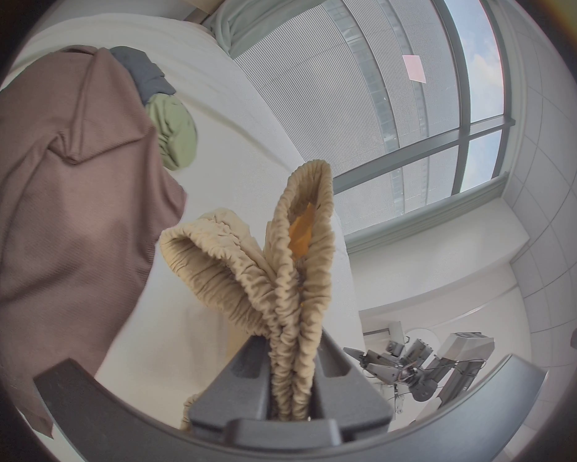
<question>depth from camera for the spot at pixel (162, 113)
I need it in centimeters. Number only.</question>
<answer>15.5</answer>
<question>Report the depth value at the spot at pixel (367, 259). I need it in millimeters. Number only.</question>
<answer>1962</answer>
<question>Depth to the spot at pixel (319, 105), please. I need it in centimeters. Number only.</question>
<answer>96.6</answer>
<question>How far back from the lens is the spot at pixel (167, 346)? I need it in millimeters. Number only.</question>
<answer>122</answer>
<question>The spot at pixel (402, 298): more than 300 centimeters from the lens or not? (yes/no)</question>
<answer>no</answer>
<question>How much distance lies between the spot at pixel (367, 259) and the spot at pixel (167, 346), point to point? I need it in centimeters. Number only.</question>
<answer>219.5</answer>
